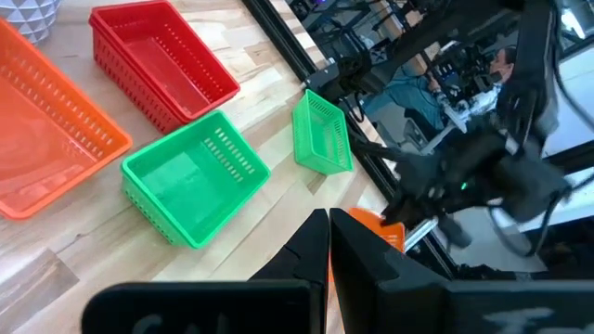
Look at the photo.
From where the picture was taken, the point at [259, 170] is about 42.4 cm away.
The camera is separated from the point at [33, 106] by 30.1 cm.
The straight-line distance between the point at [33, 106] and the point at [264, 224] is 30.5 cm.
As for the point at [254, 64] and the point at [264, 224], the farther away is the point at [254, 64].
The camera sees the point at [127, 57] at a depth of 34.0 cm.
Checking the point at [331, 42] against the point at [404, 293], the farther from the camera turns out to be the point at [331, 42].
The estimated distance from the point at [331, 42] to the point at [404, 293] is 273.8 cm.
